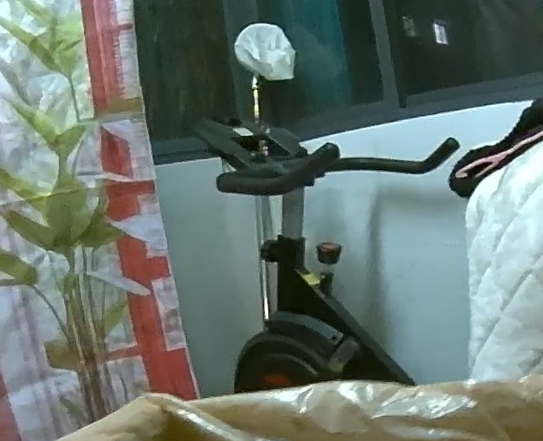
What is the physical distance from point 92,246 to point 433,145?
0.784 metres

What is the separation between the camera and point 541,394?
29.9 cm

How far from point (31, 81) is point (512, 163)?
0.862 meters

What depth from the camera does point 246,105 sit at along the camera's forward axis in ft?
6.299

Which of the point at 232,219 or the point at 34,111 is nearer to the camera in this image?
the point at 34,111

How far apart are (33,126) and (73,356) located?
0.444 metres

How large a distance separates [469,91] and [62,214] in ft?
3.205

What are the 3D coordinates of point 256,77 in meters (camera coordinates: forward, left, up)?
(1.856, 0.054, 0.461)

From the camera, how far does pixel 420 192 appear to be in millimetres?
1396

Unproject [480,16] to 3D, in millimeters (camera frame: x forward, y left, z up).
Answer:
(1370, -497, 537)

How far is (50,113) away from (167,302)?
45.4cm

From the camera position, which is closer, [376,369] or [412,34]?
[376,369]

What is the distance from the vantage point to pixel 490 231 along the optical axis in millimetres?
808

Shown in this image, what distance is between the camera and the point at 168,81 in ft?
5.995

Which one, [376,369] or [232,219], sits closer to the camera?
[376,369]

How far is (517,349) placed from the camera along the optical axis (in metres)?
0.703

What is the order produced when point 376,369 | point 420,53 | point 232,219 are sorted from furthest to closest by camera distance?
point 232,219
point 420,53
point 376,369

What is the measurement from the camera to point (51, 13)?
1088mm

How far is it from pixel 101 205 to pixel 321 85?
917mm

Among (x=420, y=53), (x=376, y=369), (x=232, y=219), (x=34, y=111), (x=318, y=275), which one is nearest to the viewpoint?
(x=34, y=111)

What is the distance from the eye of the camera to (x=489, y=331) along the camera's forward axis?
0.759 metres

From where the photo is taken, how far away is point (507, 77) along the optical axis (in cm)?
133.0

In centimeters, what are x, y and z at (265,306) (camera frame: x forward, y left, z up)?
(163.7, 1.6, -23.8)
